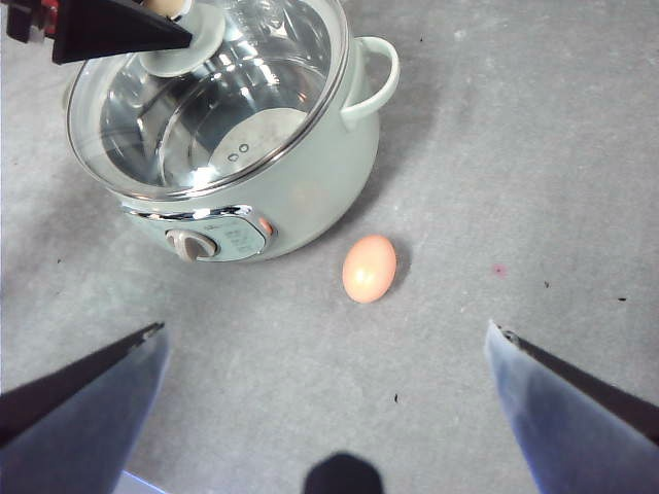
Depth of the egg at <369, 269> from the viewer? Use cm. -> 37.0 cm.
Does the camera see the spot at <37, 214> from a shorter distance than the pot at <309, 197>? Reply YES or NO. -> NO
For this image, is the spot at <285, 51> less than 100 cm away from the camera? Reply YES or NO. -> YES
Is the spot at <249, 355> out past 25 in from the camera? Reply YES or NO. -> NO
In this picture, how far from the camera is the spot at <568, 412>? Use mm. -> That's 98 mm.
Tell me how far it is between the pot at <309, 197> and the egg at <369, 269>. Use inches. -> About 2.9 in.
